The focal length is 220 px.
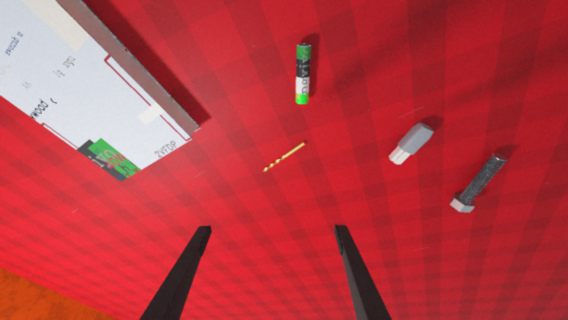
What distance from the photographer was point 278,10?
0.153m

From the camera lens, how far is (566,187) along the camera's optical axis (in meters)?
0.227

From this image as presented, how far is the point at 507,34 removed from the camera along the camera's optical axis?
0.151 m

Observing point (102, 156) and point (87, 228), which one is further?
point (87, 228)

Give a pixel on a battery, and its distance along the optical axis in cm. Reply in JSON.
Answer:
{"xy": [303, 72], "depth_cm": 16.7}

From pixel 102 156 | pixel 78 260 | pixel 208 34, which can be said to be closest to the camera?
pixel 208 34

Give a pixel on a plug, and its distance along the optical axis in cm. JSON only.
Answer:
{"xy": [411, 142], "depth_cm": 19.5}

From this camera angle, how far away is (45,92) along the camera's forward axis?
0.184 m

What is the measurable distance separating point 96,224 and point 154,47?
317mm

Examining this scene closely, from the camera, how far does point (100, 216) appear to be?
0.328 metres

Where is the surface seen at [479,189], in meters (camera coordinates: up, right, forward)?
(-0.030, 0.196, 0.219)

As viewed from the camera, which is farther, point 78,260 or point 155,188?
point 78,260

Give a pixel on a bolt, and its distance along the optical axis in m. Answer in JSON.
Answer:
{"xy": [477, 183], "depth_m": 0.217}

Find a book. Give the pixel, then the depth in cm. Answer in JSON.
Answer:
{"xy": [86, 85], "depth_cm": 17.7}

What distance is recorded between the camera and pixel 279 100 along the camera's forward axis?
0.635 feet

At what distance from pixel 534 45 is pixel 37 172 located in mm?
514

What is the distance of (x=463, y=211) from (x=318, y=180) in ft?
0.516

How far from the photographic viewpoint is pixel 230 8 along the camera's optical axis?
155mm

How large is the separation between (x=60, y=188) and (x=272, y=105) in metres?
0.316

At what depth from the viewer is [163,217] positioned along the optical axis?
31.7 cm

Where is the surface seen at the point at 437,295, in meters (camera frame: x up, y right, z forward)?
(-0.247, 0.281, 0.400)
